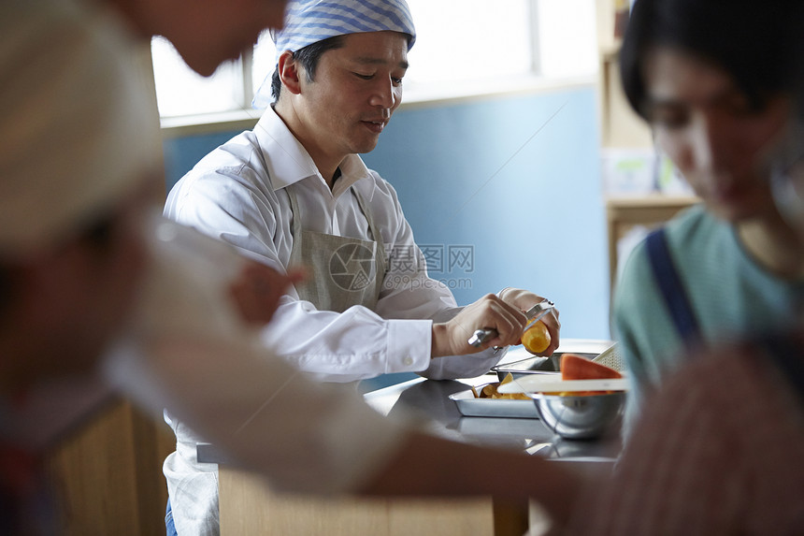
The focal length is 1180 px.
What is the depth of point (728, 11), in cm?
133.5
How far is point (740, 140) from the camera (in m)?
1.37
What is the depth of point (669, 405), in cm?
130.3
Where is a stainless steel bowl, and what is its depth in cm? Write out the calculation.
Location: (581, 413)
Edge pixels: (537, 411), (622, 414)
Size in the image = sqrt((622 - 537)**2 + (414 - 411)**2) = 85 px
True size ~ 14.5 cm
Distance = focal length * true size / size in the image = 1180 * 14.5 / 85 = 201.3 cm
